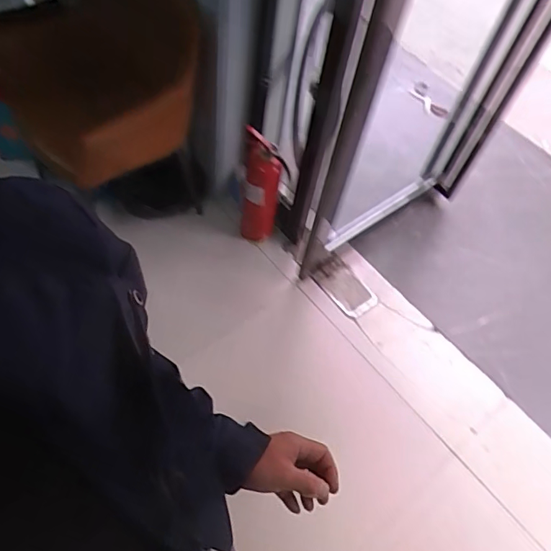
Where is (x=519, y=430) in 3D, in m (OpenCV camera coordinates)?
(0.795, 0.506, 1.606)

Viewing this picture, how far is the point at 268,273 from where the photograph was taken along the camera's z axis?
6.158 feet

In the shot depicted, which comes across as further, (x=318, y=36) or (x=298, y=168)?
(x=298, y=168)

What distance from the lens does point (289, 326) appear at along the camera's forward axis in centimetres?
181.0

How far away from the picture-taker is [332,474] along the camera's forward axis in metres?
0.59

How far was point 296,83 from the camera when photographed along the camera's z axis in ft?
6.52

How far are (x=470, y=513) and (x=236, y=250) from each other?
1.18 m

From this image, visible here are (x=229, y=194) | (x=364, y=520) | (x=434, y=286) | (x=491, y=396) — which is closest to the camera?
(x=364, y=520)

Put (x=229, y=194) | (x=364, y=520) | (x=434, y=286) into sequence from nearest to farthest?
1. (x=364, y=520)
2. (x=229, y=194)
3. (x=434, y=286)

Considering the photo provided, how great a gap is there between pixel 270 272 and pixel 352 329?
0.38 meters

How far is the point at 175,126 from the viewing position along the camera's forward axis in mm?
1723

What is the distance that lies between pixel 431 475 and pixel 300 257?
0.88 metres

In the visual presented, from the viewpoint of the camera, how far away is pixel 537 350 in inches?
69.80

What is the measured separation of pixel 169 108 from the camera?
1.70 m

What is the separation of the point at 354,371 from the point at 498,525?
613mm

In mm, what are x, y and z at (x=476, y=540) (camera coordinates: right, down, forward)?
(576, 760, 1415)

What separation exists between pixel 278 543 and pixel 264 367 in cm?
55.6

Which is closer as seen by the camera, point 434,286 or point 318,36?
point 318,36

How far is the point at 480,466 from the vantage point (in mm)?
1541

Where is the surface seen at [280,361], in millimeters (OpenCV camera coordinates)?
(19, 305, 1749)

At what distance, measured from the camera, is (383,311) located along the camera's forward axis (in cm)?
181.9

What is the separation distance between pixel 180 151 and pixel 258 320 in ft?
2.20
